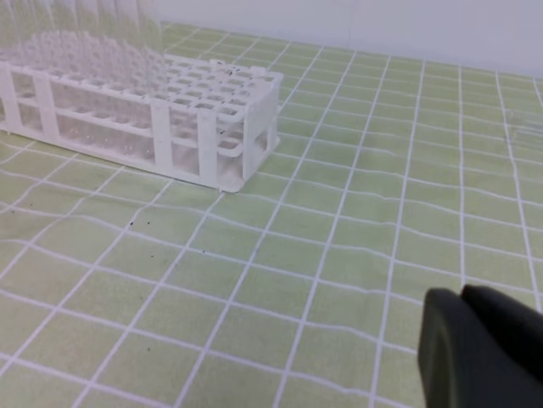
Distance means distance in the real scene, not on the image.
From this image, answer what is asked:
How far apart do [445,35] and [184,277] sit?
555 mm

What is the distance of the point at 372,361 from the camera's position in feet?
0.947

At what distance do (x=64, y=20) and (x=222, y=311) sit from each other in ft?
0.981

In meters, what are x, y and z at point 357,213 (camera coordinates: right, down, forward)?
(0.075, -0.004, 0.404)

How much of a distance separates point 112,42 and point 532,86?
51.7 centimetres

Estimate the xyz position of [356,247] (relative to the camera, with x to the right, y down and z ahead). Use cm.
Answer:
(6.8, 2.1, 37.0)

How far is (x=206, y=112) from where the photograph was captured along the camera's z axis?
405mm

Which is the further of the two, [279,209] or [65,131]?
[65,131]

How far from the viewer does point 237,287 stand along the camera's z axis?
330 millimetres

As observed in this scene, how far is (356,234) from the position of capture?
383 millimetres

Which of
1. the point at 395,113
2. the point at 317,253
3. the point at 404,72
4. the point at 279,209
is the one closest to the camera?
the point at 317,253

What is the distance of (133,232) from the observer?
37.0 cm

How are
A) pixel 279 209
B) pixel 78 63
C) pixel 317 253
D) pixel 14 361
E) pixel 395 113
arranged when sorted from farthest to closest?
pixel 395 113, pixel 78 63, pixel 279 209, pixel 317 253, pixel 14 361

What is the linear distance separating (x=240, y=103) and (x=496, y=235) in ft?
0.720

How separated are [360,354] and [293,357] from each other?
0.038 meters

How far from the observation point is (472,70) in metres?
0.689

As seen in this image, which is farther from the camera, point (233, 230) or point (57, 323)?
point (233, 230)

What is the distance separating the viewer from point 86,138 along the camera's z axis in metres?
0.450

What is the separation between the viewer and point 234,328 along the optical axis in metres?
0.303

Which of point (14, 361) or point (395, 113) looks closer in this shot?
point (14, 361)

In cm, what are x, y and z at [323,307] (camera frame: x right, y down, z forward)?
(3.8, 5.5, 32.0)

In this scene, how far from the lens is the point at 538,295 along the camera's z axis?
1.119ft

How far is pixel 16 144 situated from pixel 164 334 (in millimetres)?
265
